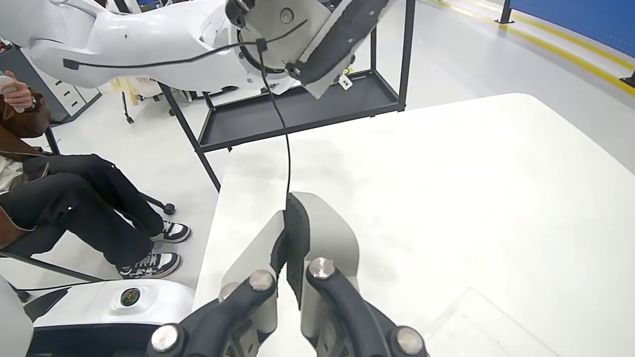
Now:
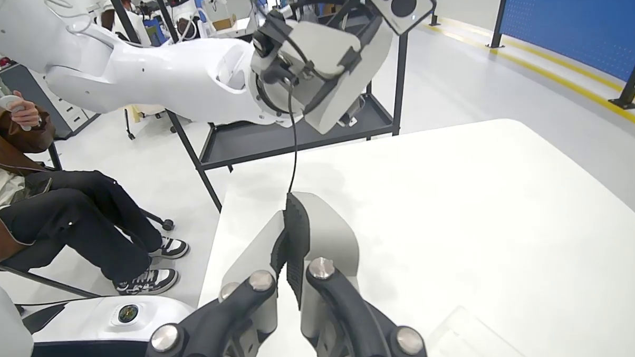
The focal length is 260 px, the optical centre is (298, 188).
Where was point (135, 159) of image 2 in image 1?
[134, 143]
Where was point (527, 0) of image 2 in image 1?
out of view
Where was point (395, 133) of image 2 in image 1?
[401, 110]
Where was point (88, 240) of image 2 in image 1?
[88, 225]
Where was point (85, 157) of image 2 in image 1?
[83, 142]
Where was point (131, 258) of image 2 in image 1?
[132, 242]
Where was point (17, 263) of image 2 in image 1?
[19, 249]
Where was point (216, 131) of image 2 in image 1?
[215, 112]
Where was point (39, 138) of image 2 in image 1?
[34, 121]
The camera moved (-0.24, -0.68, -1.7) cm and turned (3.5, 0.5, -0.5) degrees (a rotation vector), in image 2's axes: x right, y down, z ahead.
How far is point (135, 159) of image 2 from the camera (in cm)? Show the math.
Match in image 1: (134, 143)
Lens distortion: small
Without the rotation = (134, 143) rotated by (-3.5, -0.5, 0.5) degrees = (133, 158)
Shift in x = 133 − 135 = -2 px, too small to triangulate
Estimated depth ≈ 164.8 cm
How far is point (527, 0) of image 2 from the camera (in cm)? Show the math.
Match in image 1: out of view, so can't triangulate
Estimated depth ≈ 133.7 cm
